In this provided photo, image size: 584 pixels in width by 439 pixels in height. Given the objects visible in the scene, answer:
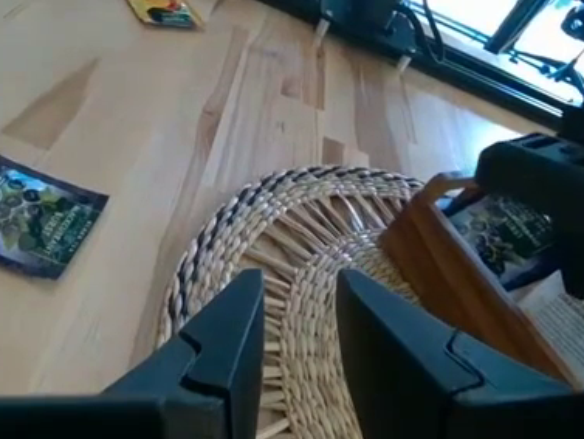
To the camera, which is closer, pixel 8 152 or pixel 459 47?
pixel 8 152

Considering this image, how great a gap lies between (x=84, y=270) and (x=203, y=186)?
0.10 meters

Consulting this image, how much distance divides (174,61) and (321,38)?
21.5cm

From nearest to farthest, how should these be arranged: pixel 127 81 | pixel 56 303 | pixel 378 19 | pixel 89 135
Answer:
1. pixel 56 303
2. pixel 89 135
3. pixel 127 81
4. pixel 378 19

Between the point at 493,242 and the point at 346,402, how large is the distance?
0.493 ft

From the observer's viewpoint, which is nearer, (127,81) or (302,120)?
(127,81)

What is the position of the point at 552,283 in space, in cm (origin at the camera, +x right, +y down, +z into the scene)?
(14.8, 3.6, 29.8)

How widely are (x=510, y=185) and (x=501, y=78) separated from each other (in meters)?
0.53

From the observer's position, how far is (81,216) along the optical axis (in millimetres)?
270

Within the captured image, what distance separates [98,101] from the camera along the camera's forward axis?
0.34 m

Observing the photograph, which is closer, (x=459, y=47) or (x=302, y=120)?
(x=302, y=120)

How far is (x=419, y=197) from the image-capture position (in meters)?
0.34

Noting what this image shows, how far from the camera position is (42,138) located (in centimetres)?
29.8

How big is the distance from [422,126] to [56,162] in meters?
0.36

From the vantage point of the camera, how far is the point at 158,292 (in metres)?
0.26

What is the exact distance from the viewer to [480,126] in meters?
0.58

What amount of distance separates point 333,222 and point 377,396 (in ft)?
0.90

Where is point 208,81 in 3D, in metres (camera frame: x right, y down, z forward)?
(-0.071, -0.116, 0.416)

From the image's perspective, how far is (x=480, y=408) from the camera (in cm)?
5.4

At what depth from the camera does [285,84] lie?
46.5cm

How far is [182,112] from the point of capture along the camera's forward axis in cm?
37.3

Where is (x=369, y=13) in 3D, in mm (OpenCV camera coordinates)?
(90, -241, 588)

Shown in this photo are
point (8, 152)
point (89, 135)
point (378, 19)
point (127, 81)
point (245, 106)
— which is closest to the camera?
point (8, 152)
